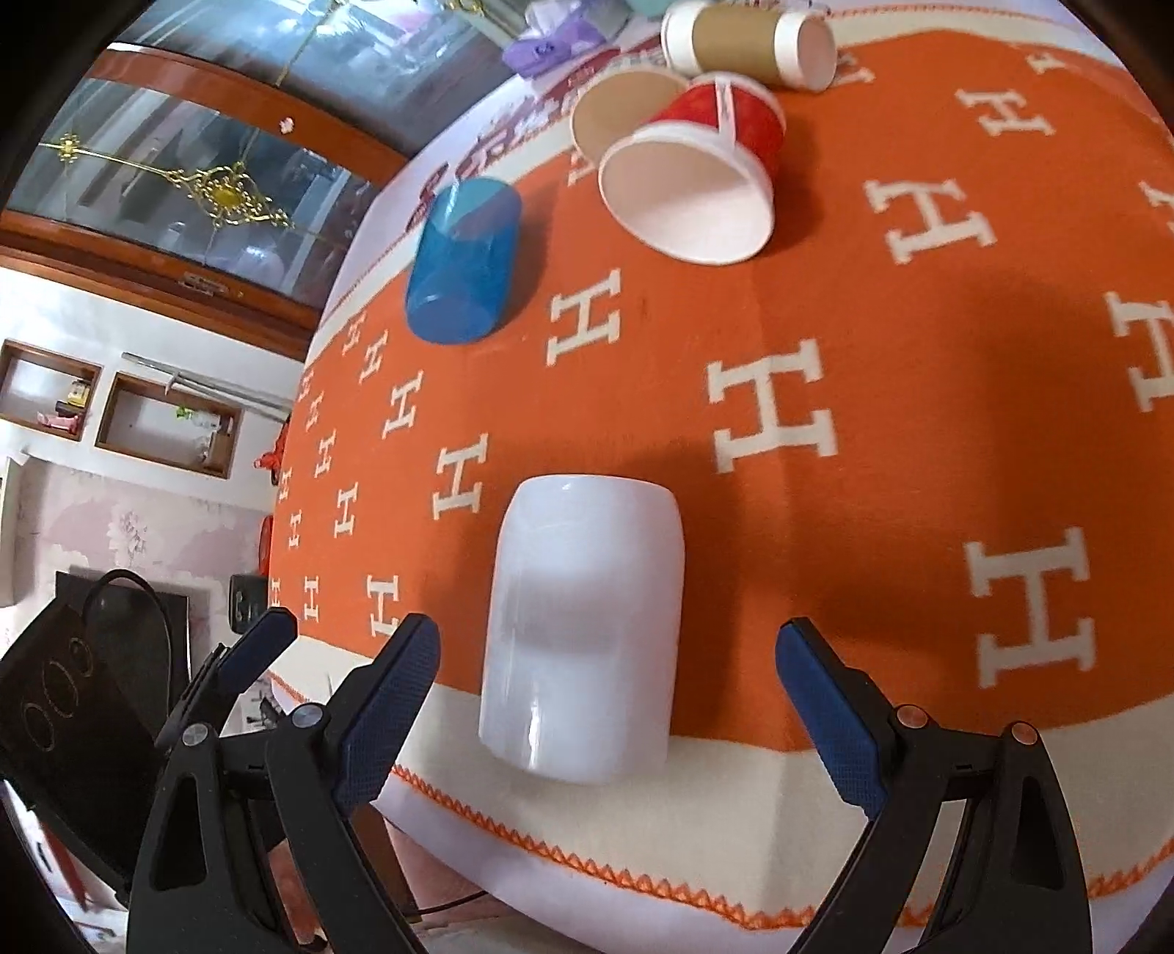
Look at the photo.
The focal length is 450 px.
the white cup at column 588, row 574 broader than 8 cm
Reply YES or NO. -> NO.
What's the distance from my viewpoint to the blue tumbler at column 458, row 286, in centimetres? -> About 22.7 cm from the camera.
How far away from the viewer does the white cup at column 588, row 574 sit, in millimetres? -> The depth is 128 mm.
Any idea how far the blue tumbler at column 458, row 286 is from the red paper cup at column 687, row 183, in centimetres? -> That's roughly 14.3 cm.
